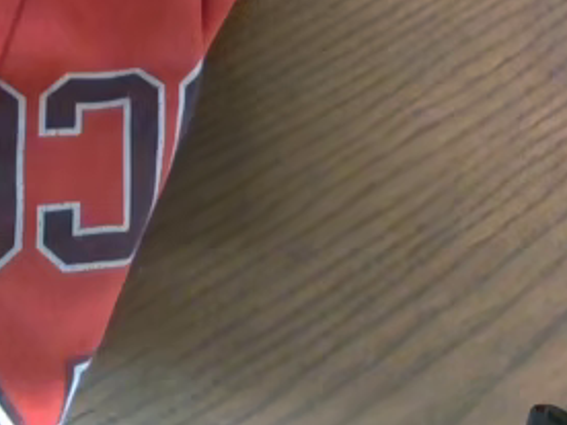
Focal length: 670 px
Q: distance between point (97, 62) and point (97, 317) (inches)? 2.3 inches.
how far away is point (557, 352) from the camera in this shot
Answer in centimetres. 20.2 centimetres.
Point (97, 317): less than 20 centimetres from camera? Yes.
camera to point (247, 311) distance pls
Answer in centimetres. 17.9 centimetres.
